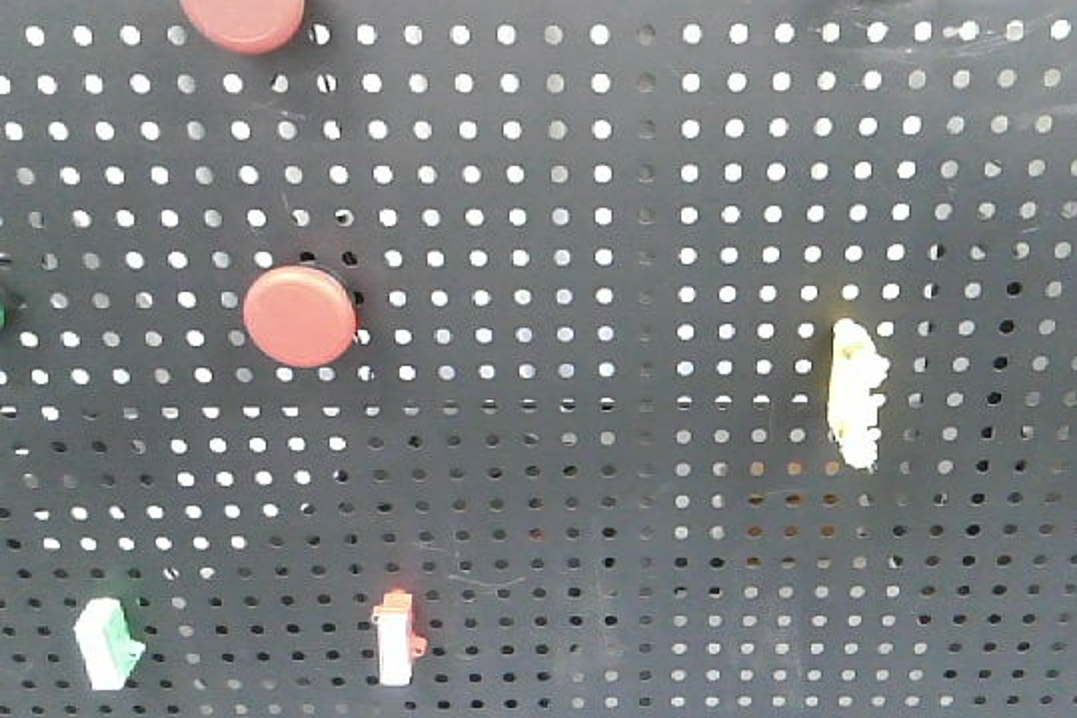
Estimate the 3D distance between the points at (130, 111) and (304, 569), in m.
0.197
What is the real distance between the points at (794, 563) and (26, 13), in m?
0.354
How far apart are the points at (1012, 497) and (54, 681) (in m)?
0.444
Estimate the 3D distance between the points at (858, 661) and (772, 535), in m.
0.083
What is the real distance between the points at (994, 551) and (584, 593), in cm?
18.3
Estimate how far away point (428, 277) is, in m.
0.371
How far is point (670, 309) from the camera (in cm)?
38.3
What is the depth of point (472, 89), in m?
0.343
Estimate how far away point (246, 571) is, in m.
0.432
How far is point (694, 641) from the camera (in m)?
0.452
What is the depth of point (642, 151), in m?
0.354
